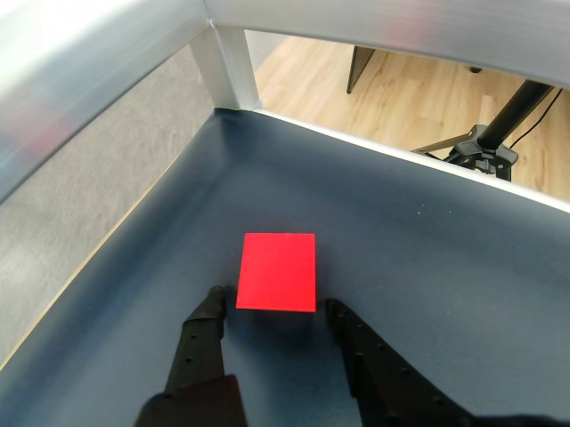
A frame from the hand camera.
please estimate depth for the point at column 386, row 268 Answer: 14.1 centimeters
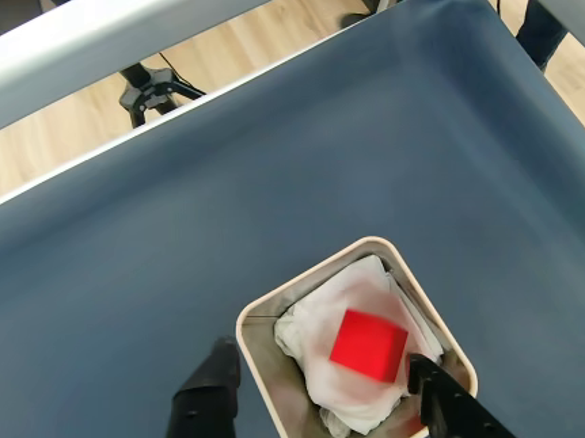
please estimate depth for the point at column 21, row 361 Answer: 22.9 centimeters
